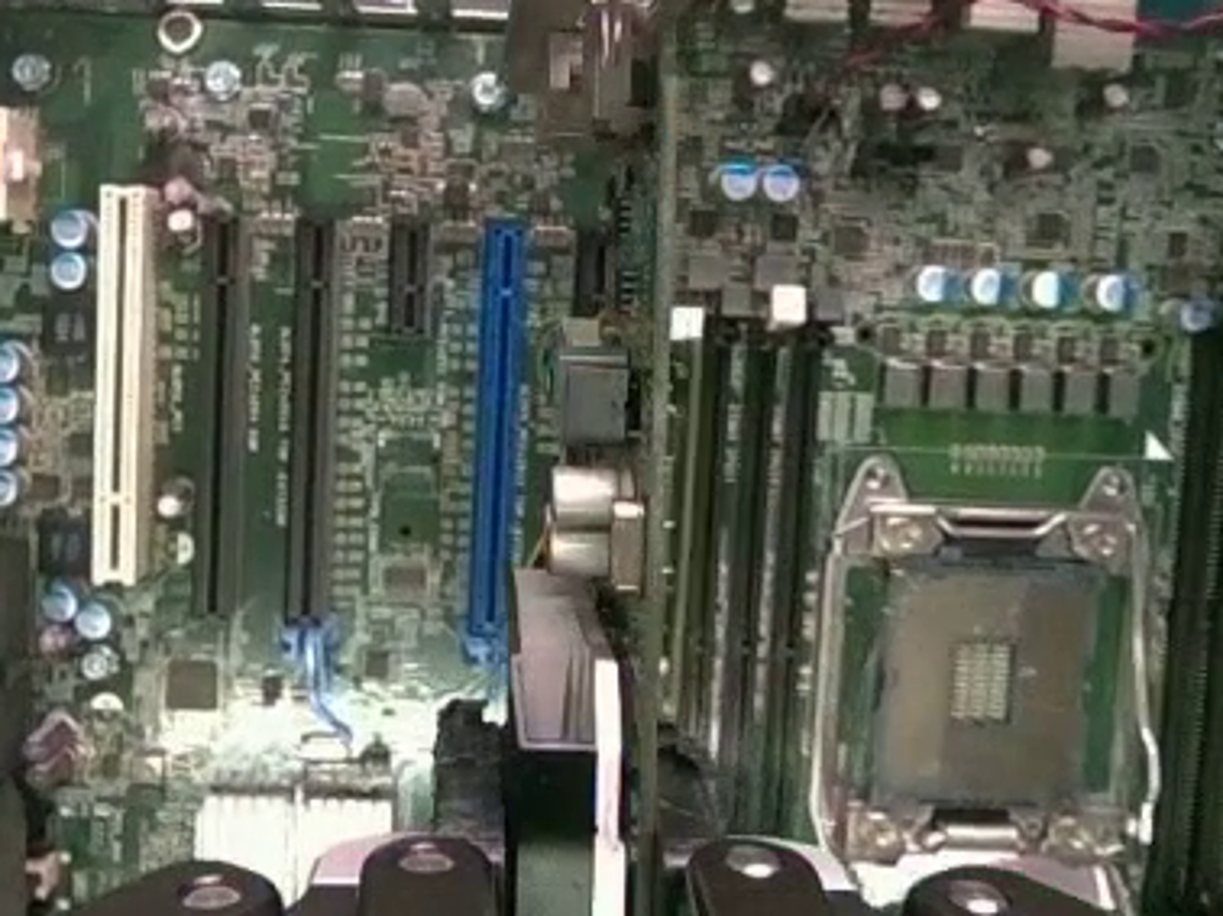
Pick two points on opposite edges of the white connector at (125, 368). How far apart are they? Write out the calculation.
True size: about 8.5 cm
Edges: (121, 584), (129, 186)
Apparent size = sqrt((129 - 121)^2 + (584 - 186)^2) = 398 px
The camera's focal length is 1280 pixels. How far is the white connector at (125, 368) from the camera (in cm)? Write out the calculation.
Distance from the camera = focal length * true size / apparent size = 1280 * 8.5 / 398 = 27.3 cm
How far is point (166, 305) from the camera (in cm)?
28.4
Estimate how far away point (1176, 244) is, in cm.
29.1
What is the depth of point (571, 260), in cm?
28.6
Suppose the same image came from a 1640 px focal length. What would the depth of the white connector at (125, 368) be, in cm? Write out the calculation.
Distance from the camera = focal length * true size / apparent size = 1640 * 8.5 / 398 = 35.0 cm
